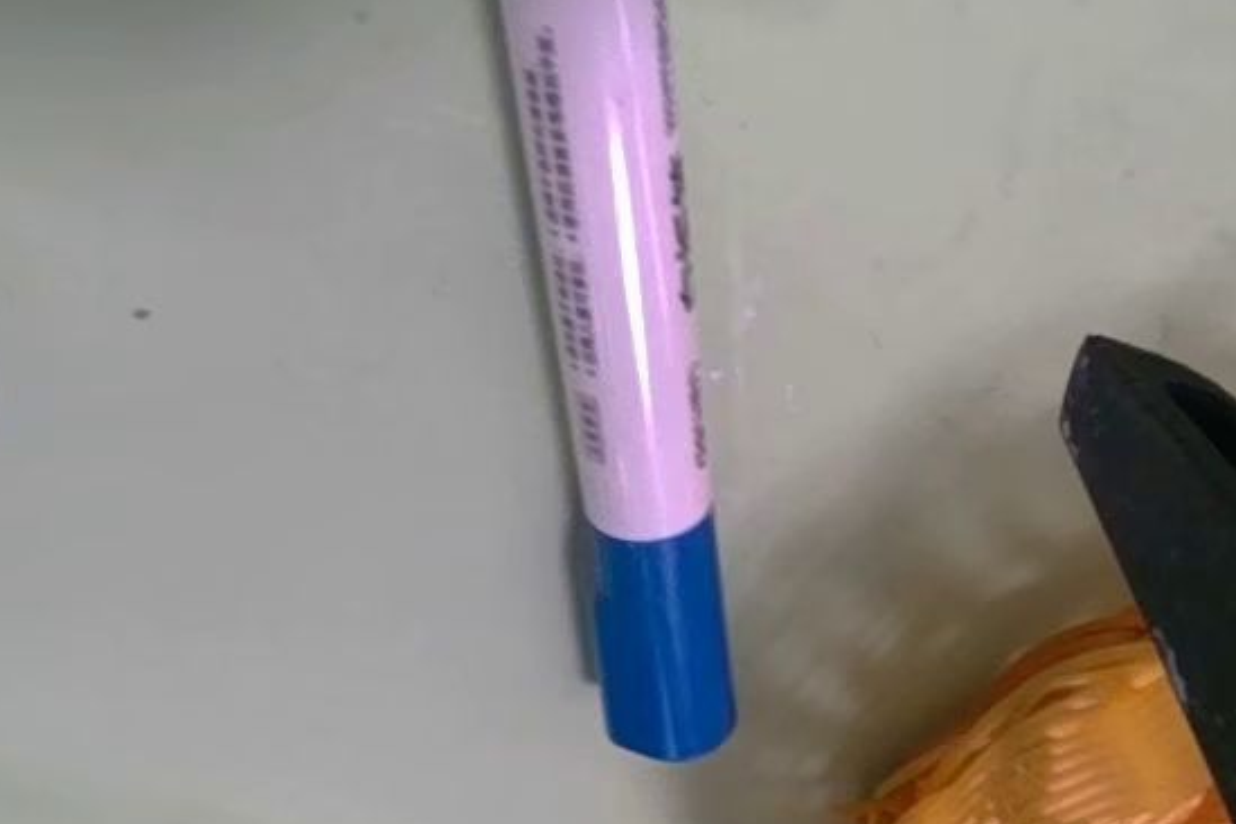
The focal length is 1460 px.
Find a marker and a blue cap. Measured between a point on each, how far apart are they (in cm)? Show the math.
Marker: pixel (608, 192), depth ≈ 15.3 cm
Blue cap: pixel (658, 579), depth ≈ 18.1 cm
Difference in the image plane ≈ 4.5 cm
Depth difference = 18.1 − 15.3 = 2.8 cm
Distance = √(difference in the image plane² + depth difference²) = √(4.5² + 2.8²) = 5.3 cm
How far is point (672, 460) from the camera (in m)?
0.174
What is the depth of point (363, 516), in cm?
17.9
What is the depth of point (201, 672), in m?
0.185
